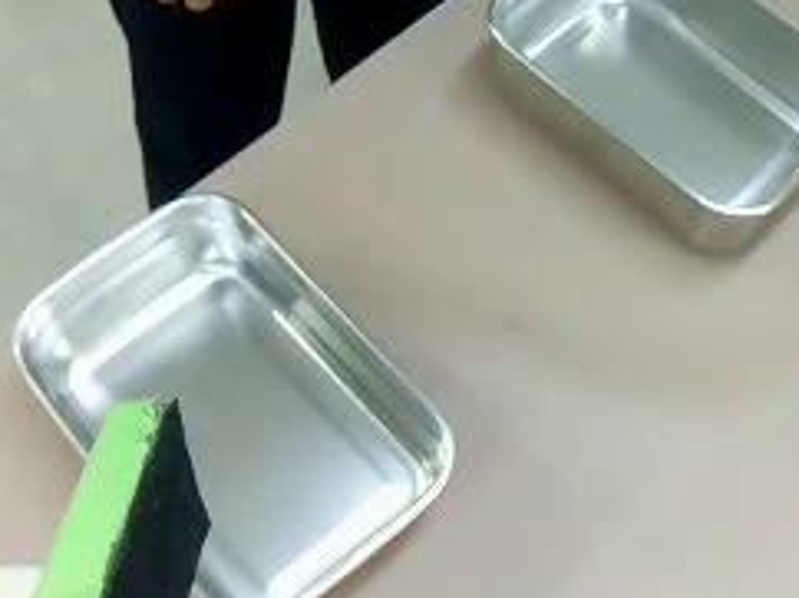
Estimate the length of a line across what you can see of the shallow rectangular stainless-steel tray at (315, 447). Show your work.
Actual span ≈ 19.3 cm
Edge pixels: (106, 244), (362, 560)
Span in the image = √((362 − 106)² + (560 − 244)²) = 407 px
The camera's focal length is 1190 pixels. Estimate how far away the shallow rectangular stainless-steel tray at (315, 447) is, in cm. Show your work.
Distance from the camera = focal length × actual span / span in the image = 1190 × 19.3 / 407 = 56.4 cm
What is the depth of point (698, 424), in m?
0.57
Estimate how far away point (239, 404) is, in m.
0.56
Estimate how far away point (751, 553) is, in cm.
52.8
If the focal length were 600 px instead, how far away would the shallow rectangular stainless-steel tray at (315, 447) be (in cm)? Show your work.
Distance from the camera = focal length × actual span / span in the image = 600 × 19.3 / 407 = 28.5 cm
